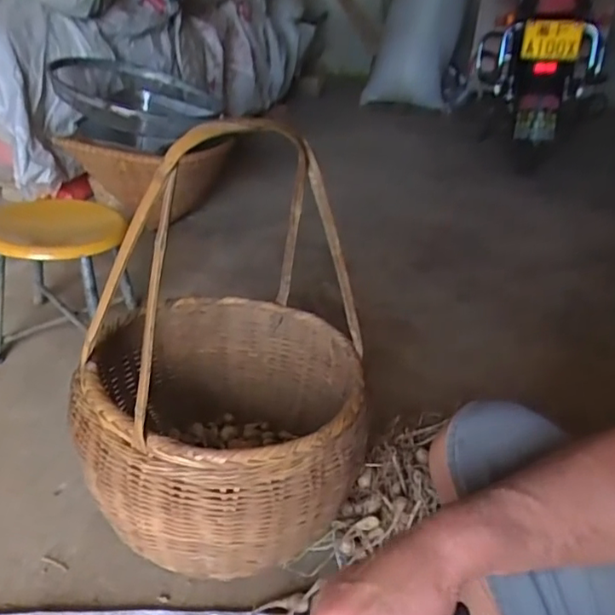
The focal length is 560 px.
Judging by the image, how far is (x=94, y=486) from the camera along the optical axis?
0.70m

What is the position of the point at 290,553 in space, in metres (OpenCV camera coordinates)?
(-0.022, 0.321, 0.734)

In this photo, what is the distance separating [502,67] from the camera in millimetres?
2389

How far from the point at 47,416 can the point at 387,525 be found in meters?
0.69

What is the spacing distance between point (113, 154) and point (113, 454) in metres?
1.29

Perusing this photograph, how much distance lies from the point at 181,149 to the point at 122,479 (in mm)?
376

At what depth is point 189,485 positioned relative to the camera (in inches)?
24.57

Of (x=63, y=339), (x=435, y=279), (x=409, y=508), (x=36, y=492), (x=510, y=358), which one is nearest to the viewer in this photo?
(x=409, y=508)

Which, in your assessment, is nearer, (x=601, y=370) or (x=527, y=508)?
(x=527, y=508)

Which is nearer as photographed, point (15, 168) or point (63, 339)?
point (63, 339)

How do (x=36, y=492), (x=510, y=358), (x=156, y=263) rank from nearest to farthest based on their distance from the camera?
(x=156, y=263), (x=36, y=492), (x=510, y=358)

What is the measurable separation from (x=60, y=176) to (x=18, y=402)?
0.98 m

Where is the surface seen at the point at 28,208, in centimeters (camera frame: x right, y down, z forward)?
(-55.4, -19.7, 111.7)

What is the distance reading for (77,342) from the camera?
124.1 cm

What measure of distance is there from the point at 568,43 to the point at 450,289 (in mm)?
1141

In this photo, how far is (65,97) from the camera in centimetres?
166.3

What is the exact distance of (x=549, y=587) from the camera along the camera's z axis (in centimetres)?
38.7

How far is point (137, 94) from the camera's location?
2.17 metres

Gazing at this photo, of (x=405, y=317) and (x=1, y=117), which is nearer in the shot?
(x=405, y=317)

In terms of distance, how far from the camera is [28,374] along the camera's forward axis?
116.8 centimetres

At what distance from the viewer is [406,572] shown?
13.01 inches

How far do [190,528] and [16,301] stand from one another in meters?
0.98

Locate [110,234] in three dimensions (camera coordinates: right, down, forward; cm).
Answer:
(-41.2, -15.2, 117.6)
